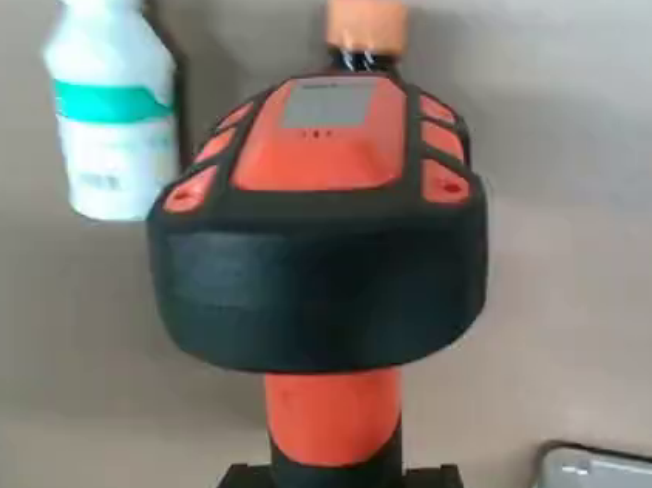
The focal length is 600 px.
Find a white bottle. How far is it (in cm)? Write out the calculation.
Location: (110, 68)
Endpoints: (52, 81), (171, 75)
Apparent size = sqrt((171 - 52)^2 + (81 - 75)^2) = 119 px
Actual size ≈ 4.3 cm
Depth = focal length * actual size / apparent size = 600 * 4.3 / 119 = 21.7 cm
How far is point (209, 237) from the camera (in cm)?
8.2
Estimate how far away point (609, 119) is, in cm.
24.4
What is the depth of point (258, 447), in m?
0.354
